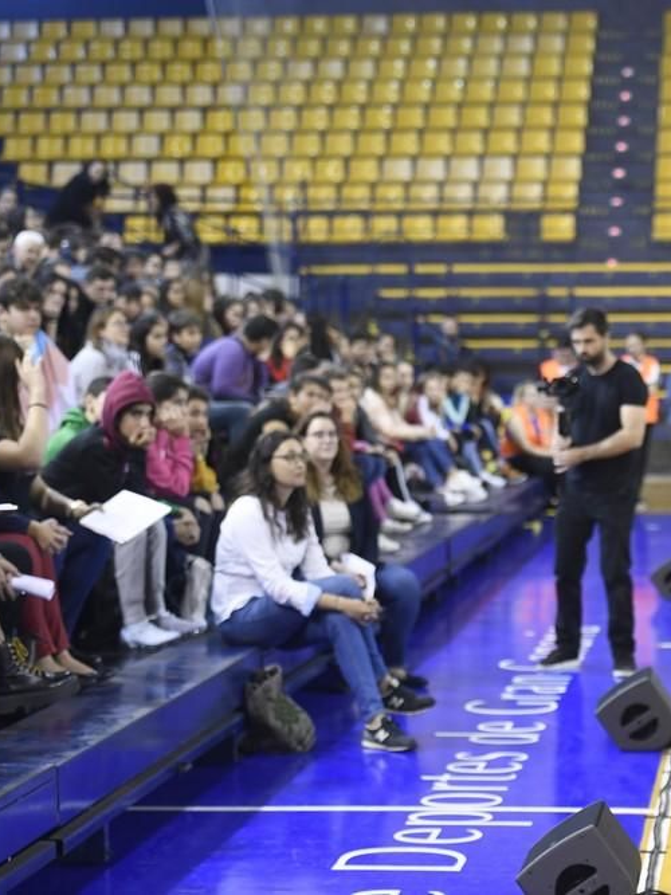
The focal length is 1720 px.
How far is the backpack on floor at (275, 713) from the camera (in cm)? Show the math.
Edge pixels: (279, 665), (279, 751)
True size ≈ 30.5 cm
Size in the image = 751 - 665 = 86 px
Distance from the camera = focal length × true size / size in the image = 1720 × 30.5 / 86 = 610.0 cm
